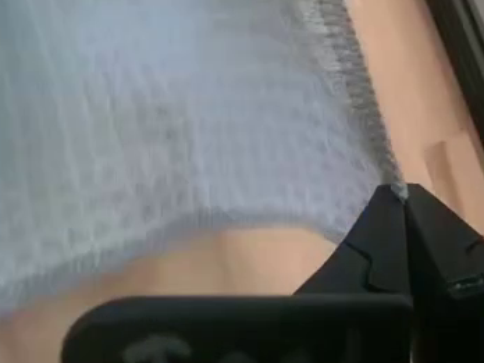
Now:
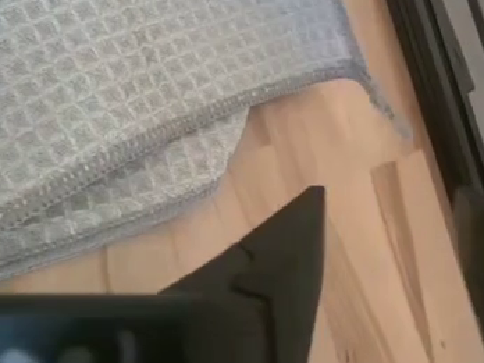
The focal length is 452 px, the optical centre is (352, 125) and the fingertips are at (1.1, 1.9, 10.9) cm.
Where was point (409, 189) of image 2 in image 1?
[456, 162]
